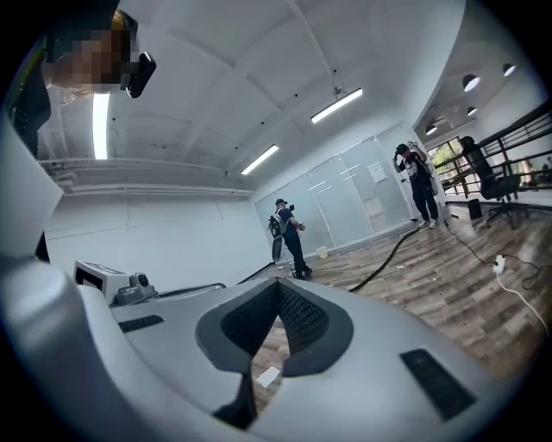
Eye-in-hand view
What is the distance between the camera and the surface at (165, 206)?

Approx. 2.71 m.

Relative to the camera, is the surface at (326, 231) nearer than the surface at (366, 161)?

Nope.

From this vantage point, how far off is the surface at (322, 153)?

Approx. 3.55 m.

